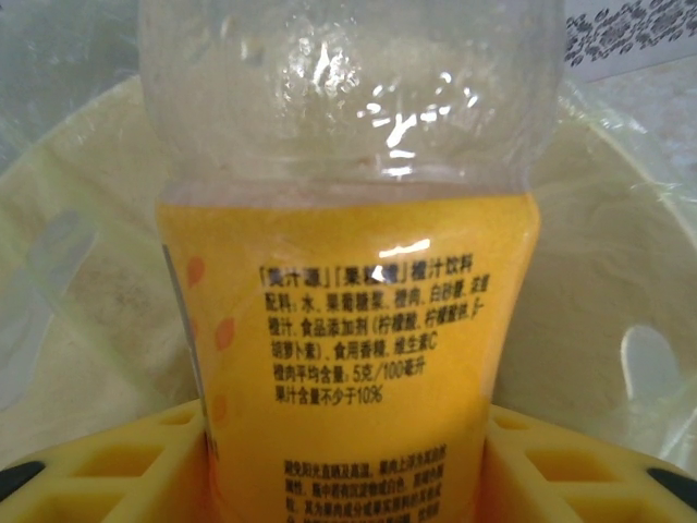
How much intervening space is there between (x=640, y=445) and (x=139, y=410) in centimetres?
24.2

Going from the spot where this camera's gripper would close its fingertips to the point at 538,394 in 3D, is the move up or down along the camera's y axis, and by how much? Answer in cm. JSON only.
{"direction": "down", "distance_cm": 3.8}

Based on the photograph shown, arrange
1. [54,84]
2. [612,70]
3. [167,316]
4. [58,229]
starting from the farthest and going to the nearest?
[612,70] → [167,316] → [58,229] → [54,84]

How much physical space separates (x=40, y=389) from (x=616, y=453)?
0.702ft

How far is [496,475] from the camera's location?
0.229ft

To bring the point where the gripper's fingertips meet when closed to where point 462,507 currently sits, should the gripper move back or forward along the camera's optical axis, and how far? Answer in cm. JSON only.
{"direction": "back", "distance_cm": 2.4}

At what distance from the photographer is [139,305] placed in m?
0.248

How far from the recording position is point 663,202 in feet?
0.444

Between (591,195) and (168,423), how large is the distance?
157mm

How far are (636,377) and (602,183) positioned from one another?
0.233ft

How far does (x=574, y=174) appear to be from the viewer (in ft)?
0.526

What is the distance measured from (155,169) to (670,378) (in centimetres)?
22.1

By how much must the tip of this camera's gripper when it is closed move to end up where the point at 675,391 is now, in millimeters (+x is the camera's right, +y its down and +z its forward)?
(101, 4, 35)

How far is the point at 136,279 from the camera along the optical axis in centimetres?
23.7

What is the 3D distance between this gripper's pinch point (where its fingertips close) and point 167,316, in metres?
0.213

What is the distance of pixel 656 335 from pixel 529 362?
0.106m

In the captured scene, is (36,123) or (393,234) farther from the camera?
(36,123)

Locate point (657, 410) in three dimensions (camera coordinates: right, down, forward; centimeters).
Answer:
(9.7, 4.5, 13.1)

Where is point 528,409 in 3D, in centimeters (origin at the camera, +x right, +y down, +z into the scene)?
(10.8, 8.3, 24.6)

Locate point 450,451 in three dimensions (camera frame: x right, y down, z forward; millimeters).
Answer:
(16, 27, 62)

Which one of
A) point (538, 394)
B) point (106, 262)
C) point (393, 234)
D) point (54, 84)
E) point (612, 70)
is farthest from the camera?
point (612, 70)

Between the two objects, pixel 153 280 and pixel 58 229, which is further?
pixel 153 280

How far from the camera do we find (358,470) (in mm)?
57

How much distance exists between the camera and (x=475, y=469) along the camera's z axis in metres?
0.071

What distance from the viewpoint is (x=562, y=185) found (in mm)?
167

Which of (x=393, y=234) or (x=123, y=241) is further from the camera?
(x=123, y=241)

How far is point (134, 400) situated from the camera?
246 millimetres
